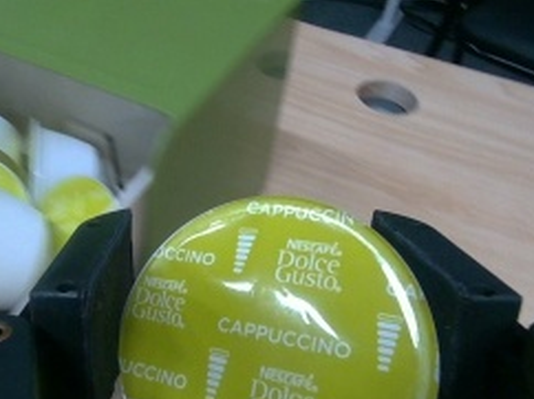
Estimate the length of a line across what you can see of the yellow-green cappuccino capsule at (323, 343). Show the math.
Physical size ≈ 4.9 cm
Edge pixels: (120, 343), (435, 343)
Size in pixels = 435 - 120 = 315 px
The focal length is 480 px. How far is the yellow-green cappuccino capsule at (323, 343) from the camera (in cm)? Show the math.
Distance from the camera = focal length * physical size / size in pixels = 480 * 4.9 / 315 = 7.5 cm
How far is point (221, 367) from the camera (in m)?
0.074
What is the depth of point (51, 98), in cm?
22.1
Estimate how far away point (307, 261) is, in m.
0.076
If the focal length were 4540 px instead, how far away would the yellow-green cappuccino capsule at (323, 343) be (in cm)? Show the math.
Distance from the camera = focal length * physical size / size in pixels = 4540 * 4.9 / 315 = 70.6 cm
